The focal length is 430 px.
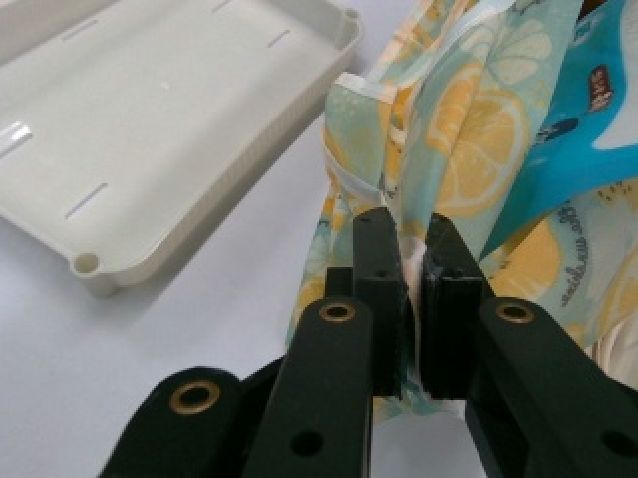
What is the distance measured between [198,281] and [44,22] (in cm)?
24.4

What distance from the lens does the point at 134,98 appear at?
353 millimetres

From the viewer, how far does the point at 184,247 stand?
308 mm

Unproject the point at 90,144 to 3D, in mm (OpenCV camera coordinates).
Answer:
(-164, -69, 327)

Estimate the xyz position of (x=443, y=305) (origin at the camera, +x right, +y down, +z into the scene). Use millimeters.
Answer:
(23, 12, 79)

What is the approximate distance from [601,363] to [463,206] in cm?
30.9

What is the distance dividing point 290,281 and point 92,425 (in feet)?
0.466

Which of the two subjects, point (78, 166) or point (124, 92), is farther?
point (124, 92)

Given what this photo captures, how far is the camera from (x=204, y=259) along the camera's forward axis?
30.7cm

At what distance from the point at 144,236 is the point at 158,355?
8.2 centimetres

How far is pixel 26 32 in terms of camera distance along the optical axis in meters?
0.347

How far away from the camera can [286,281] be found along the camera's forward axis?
0.311 meters

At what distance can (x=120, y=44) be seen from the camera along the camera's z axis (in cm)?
37.5

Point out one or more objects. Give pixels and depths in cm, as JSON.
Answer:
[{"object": "tray", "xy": [122, 128], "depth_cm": 33.8}]

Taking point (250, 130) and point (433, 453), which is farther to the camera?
point (250, 130)

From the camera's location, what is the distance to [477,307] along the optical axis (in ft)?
0.258

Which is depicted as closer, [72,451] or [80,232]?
[72,451]

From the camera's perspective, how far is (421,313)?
0.088m
